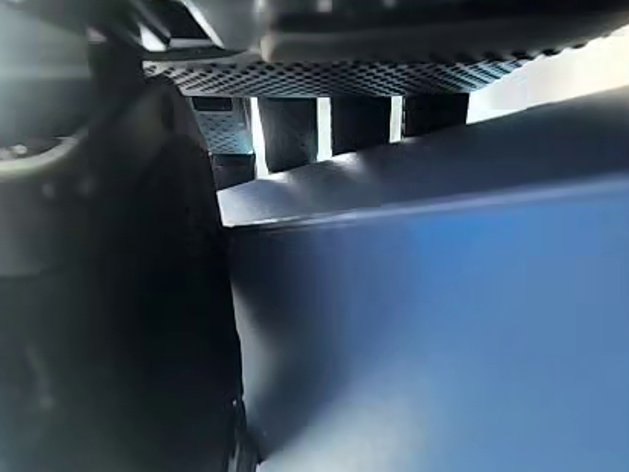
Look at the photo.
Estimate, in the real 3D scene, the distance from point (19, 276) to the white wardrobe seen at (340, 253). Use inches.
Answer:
Not found.
